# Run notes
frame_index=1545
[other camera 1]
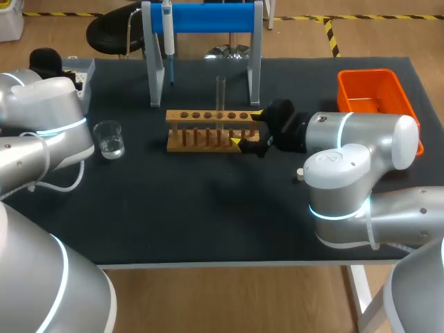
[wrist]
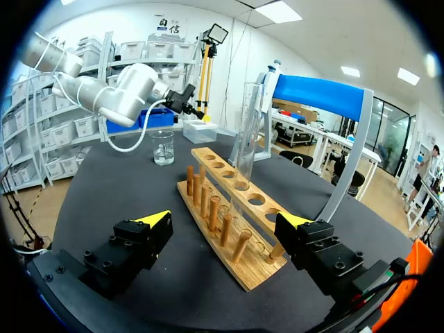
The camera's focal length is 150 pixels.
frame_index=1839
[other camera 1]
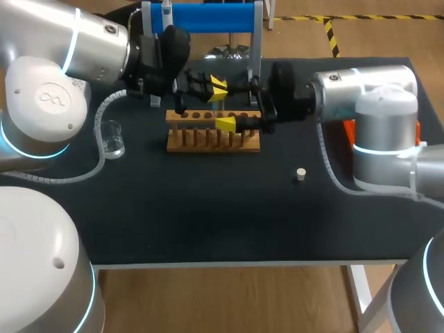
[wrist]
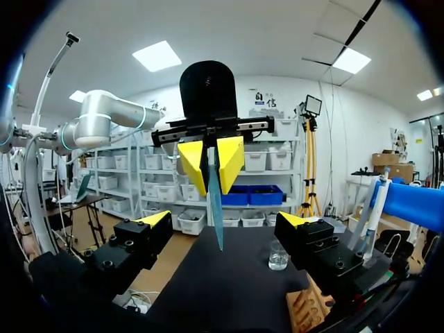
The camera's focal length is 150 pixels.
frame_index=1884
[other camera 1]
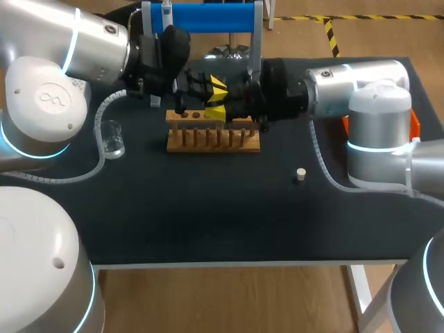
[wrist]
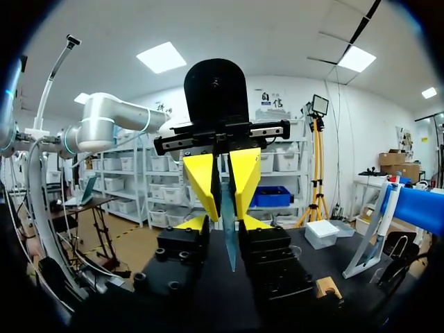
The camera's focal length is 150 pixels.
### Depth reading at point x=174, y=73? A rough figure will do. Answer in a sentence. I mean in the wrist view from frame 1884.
Point x=174, y=73 is at a depth of 214cm.

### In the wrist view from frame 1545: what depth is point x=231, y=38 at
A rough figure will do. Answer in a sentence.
The z-distance from the camera to point x=231, y=38 is 201cm.

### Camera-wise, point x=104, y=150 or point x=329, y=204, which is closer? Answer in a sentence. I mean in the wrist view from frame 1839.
Looking at point x=104, y=150 and point x=329, y=204, the camera sits closer to point x=329, y=204.

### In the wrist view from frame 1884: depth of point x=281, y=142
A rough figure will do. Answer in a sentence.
Along the camera's viewing axis, point x=281, y=142 is 194cm out.

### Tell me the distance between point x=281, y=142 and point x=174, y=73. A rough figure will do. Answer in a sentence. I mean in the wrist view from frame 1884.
In the real scene, point x=281, y=142 and point x=174, y=73 are separated by 213cm, point to point.

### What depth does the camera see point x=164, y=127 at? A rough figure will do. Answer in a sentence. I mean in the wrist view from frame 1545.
The photo places point x=164, y=127 at a depth of 162cm.

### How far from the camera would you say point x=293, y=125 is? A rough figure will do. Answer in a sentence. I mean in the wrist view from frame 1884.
The range from the camera to point x=293, y=125 is 167cm.

